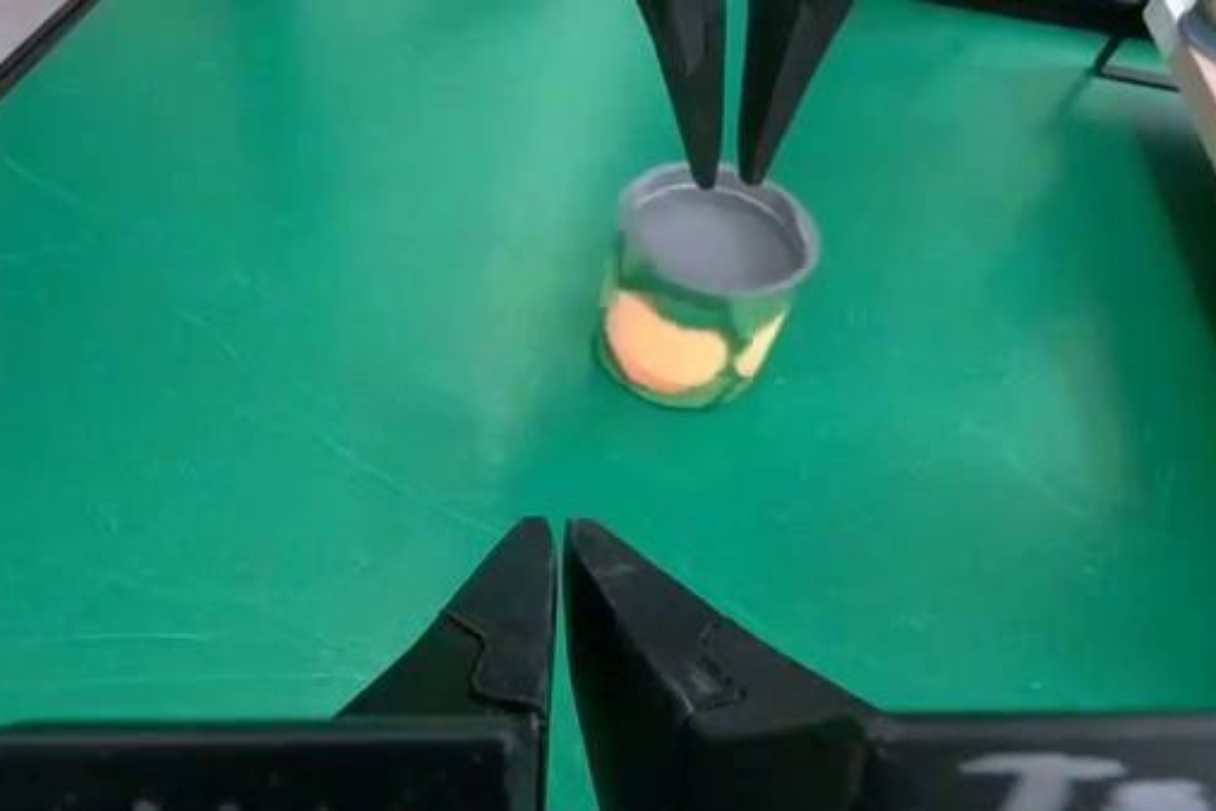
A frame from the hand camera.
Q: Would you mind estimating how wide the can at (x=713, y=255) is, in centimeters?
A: Approx. 5.8 centimeters.
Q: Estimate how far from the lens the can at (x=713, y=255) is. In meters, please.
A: Approx. 0.241 meters.
